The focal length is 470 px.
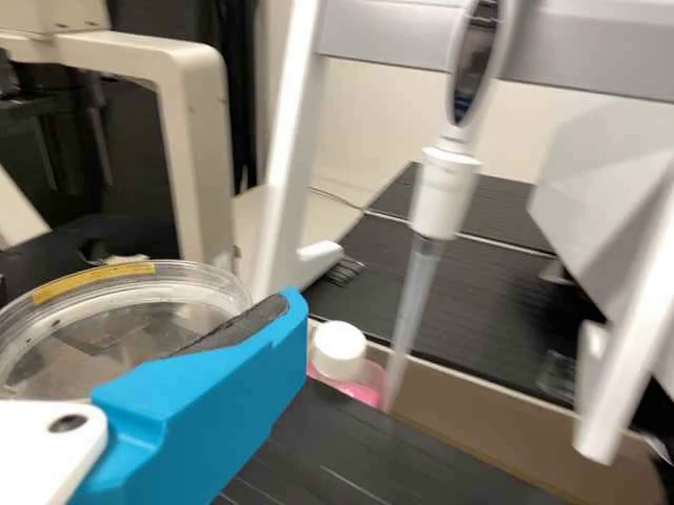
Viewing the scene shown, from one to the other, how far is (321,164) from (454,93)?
83.4 centimetres

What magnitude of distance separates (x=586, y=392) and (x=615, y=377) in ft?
0.123

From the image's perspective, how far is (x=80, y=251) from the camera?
479 mm

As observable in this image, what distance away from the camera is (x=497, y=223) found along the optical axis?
661mm

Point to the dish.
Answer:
(111,341)

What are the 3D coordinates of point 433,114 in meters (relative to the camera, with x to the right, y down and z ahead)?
(0.189, -0.271, 0.935)

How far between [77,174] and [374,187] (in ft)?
2.438

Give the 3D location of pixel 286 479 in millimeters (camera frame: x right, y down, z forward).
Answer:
(-31, 142, 296)

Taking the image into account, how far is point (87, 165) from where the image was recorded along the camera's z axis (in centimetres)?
39.2

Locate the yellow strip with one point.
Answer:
[93,278]

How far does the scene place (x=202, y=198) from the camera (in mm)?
342

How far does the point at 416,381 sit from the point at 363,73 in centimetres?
72.9

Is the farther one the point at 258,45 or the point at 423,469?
the point at 258,45

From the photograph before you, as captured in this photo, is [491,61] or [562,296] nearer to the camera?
[491,61]

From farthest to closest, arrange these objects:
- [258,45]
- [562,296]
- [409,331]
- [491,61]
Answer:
[258,45], [562,296], [409,331], [491,61]

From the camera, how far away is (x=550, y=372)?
0.398 m

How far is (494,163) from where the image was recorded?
36.22 inches

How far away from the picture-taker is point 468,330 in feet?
1.459

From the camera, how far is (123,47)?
303 millimetres
